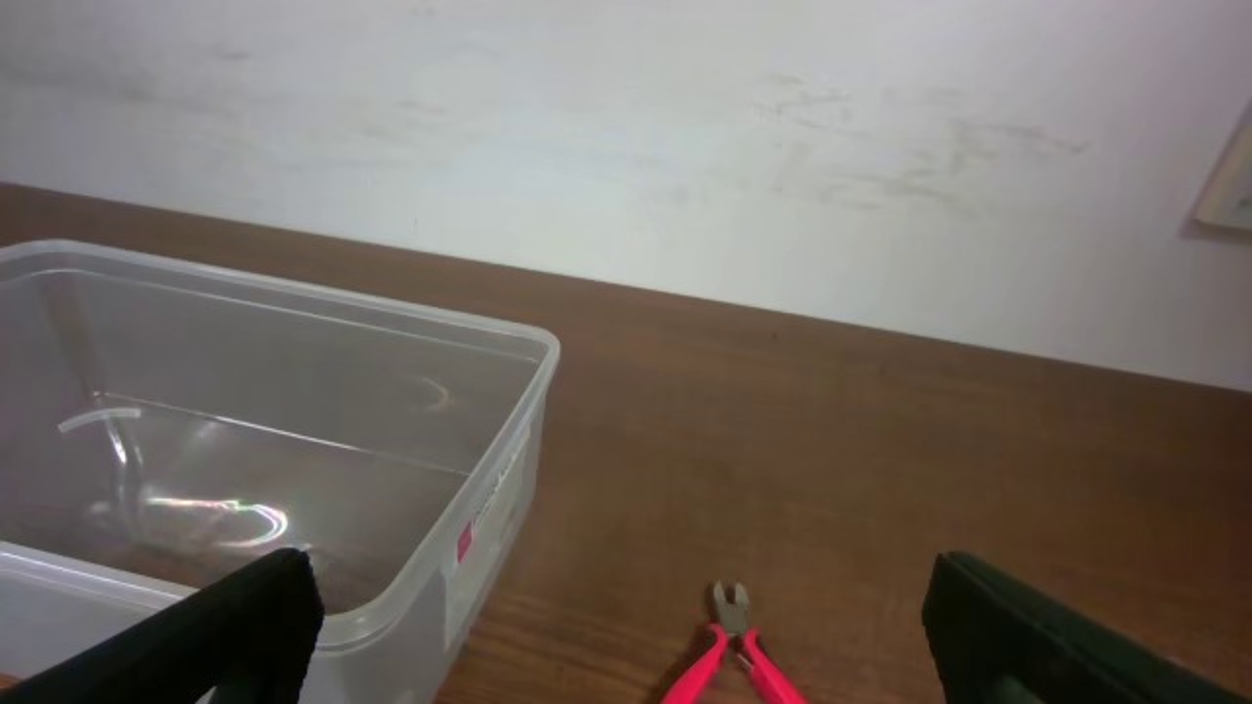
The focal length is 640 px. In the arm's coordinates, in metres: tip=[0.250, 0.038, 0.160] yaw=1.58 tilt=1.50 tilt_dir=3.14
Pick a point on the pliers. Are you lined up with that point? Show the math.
Pliers: at (732, 628)
Going straight down, the gripper lands: below the picture
Gap right in the picture: about 0.066 m
Gap up in the picture: about 0.123 m
Picture right, in the arm's axes = (cos(yaw), sin(yaw)) = (cos(1.58), sin(1.58)) = (-0.009, 1.000)
Picture up, in the arm's axes = (-sin(yaw), cos(yaw)) = (-1.000, -0.009)
Move = gap right * picture right + gap up * picture up = 0.066 * (-0.009, 1.000) + 0.123 * (-1.000, -0.009) = (-0.124, 0.065) m
New position = tip + move = (0.250, 0.038) + (-0.124, 0.065) = (0.126, 0.103) m
Distance to move = sqrt((-0.124)^2 + 0.065^2) = 0.140 m
Lined up (within 0.02 m)? 0.140 >= 0.02, so no
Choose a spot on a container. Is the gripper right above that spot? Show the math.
Container: at (249, 413)
Going straight down, the gripper lands: below the picture
Gap right in the picture: about -0.212 m
Gap up in the picture: about 0.250 m
Picture right, in the arm's axes = (cos(yaw), sin(yaw)) = (cos(1.58), sin(1.58)) = (-0.009, 1.000)
Picture up, in the arm's axes = (-sin(yaw), cos(yaw)) = (-1.000, -0.009)
Move = gap right * picture right + gap up * picture up = -0.212 * (-0.009, 1.000) + 0.250 * (-1.000, -0.009) = (-0.248, -0.214) m
New position = tip + move = (0.250, 0.038) + (-0.248, -0.214) = (0.002, -0.176) m
Distance to move = sqrt((-0.248)^2 + (-0.214)^2) = 0.328 m
Lined up (within 0.02 m)? 0.328 >= 0.02, so no
